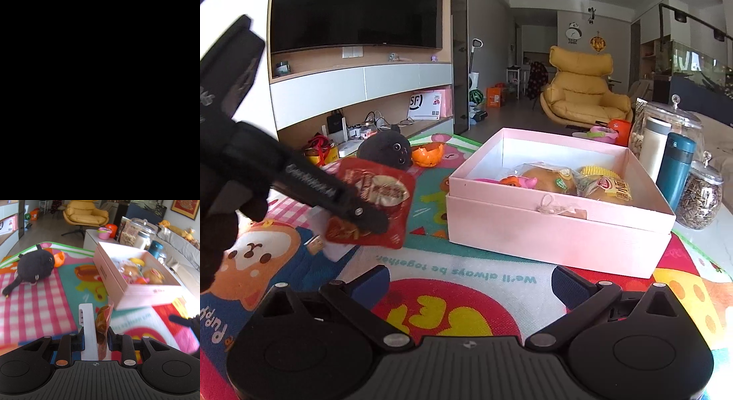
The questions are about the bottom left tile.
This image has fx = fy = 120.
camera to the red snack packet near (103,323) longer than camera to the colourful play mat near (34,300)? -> no
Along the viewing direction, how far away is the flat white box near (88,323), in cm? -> 12.5 cm, roughly.
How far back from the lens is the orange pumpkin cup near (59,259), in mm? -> The camera is 273 mm from the orange pumpkin cup near (59,259).
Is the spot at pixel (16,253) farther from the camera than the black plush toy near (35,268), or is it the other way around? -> The spot at pixel (16,253) is further.
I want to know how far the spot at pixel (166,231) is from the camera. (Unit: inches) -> Depth: 66.7 in.
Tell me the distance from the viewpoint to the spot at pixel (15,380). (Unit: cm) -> Roughly 3.6 cm.
